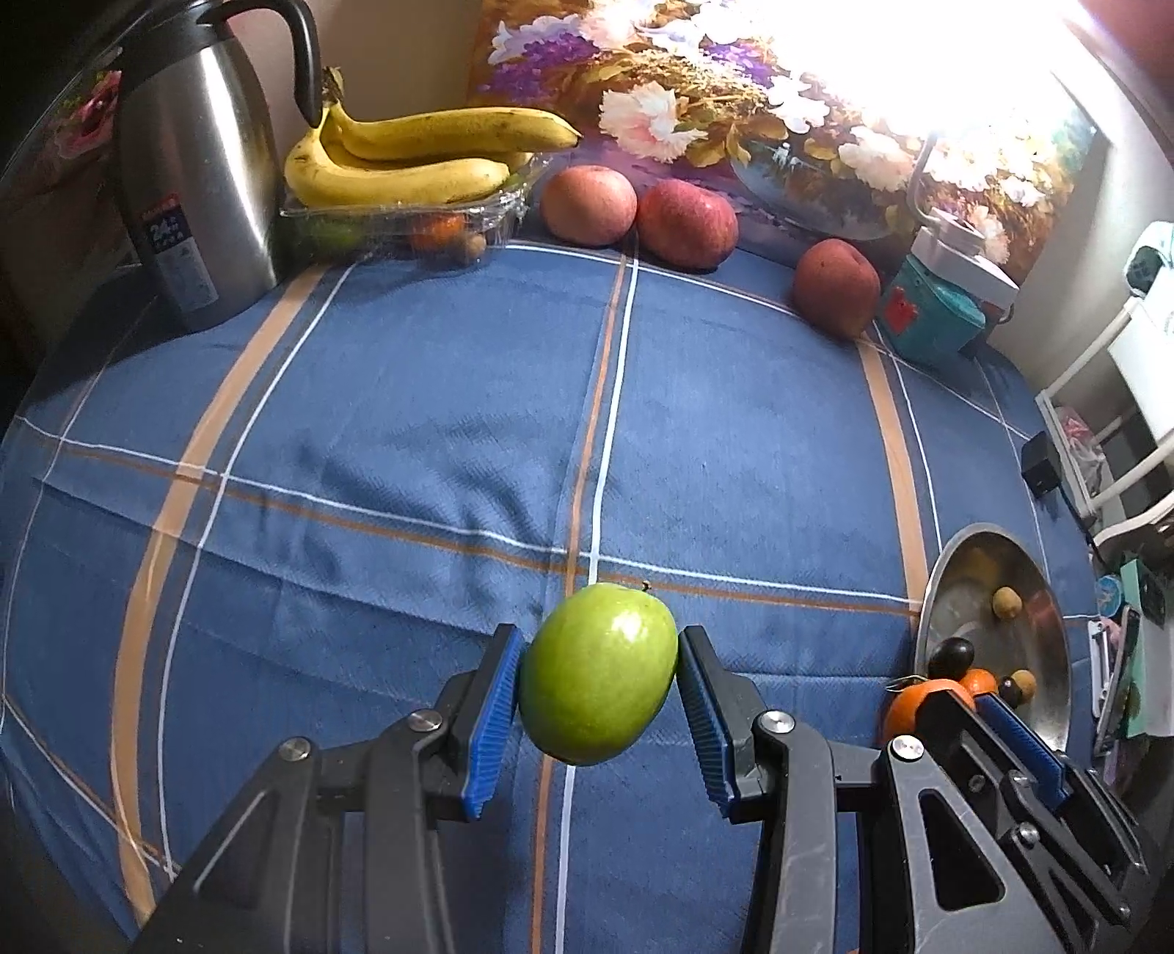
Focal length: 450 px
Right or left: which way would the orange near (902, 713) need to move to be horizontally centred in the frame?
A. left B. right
A
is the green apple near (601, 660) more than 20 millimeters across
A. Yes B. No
A
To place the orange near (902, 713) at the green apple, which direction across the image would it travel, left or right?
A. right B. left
B
